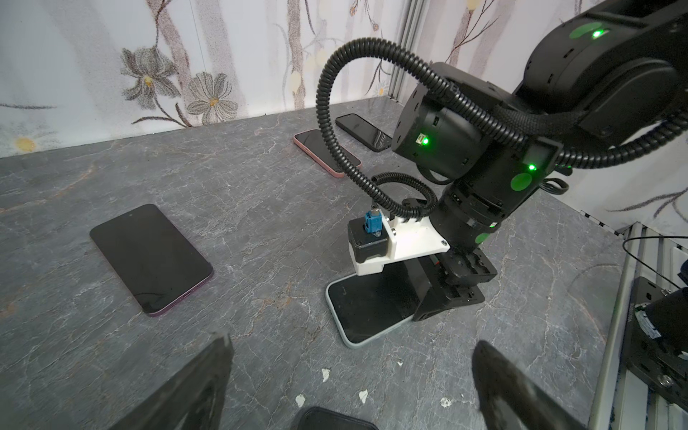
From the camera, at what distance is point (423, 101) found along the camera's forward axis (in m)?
0.16

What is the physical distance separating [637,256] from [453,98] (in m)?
0.58

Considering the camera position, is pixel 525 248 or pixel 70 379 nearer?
pixel 70 379

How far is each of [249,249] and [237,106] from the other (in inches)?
15.51

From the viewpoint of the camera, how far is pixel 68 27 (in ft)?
1.16

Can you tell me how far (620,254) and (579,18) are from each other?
49.9cm

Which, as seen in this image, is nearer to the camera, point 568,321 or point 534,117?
point 534,117

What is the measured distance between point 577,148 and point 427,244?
0.12m

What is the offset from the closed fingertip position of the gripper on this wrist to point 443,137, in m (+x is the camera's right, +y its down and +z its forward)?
(0.065, -0.101, 0.076)

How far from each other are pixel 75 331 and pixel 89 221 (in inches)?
5.63

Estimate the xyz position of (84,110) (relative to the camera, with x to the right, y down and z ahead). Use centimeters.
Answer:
(-45.6, -16.1, 40.7)

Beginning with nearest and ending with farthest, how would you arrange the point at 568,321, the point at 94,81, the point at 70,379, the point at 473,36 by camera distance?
the point at 70,379
the point at 568,321
the point at 94,81
the point at 473,36

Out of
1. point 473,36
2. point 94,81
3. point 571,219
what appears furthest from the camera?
point 473,36

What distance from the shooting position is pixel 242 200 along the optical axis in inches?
14.73

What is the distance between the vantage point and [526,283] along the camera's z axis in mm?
362

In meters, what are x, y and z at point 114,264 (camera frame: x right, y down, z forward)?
(-0.262, 0.054, 0.265)

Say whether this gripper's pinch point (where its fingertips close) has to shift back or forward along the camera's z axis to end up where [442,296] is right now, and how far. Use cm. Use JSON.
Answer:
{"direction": "forward", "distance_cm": 13.4}

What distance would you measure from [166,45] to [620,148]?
2.052ft

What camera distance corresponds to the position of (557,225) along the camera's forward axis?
0.48m

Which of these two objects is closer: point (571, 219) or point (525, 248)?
point (525, 248)

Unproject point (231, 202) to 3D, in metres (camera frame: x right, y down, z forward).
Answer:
(-0.185, -0.014, 0.367)

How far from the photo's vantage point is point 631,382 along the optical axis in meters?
0.29

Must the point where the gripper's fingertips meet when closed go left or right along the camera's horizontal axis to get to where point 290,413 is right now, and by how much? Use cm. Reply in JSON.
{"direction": "left", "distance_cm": 5.4}

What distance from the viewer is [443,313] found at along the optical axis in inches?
12.03

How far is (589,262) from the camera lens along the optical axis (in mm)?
419

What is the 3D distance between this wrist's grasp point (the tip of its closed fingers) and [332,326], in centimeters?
19.1

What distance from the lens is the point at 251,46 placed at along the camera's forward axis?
52.0 centimetres
